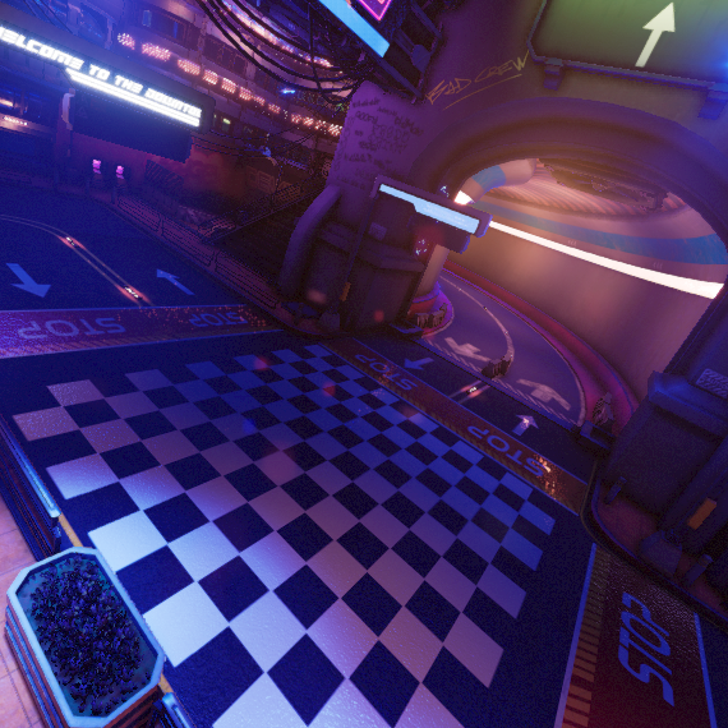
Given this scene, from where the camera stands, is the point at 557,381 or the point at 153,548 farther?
the point at 557,381

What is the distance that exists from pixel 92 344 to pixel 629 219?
3426 centimetres

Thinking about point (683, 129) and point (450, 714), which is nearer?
point (450, 714)

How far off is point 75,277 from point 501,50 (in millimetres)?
18680

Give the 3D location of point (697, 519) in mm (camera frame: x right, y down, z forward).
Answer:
(8864, 4095, 11203)

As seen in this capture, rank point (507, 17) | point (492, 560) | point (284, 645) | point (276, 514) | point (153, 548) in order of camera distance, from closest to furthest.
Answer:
1. point (284, 645)
2. point (153, 548)
3. point (276, 514)
4. point (492, 560)
5. point (507, 17)

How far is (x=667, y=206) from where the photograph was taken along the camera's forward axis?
76.6 feet

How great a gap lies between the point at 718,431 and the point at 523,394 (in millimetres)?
9237

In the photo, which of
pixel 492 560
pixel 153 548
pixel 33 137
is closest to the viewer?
pixel 153 548

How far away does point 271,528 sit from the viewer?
8.55 meters

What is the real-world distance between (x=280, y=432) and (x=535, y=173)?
2662 cm

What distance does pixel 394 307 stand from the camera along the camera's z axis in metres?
22.9

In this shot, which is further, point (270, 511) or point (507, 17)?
point (507, 17)

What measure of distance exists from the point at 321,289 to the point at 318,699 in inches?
703

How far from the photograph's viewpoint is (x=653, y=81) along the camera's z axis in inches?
505

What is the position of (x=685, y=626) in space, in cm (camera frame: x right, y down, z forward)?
(789, 643, 1048)

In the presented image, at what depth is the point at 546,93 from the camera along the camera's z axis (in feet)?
48.9

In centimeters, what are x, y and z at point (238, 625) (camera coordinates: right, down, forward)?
(-202, 416, 668)

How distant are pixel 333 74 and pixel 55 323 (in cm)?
3349

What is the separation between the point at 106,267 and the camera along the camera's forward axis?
17.2m

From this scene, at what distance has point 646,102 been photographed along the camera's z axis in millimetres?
13370

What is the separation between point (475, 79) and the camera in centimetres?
1619

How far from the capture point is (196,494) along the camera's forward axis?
859 centimetres
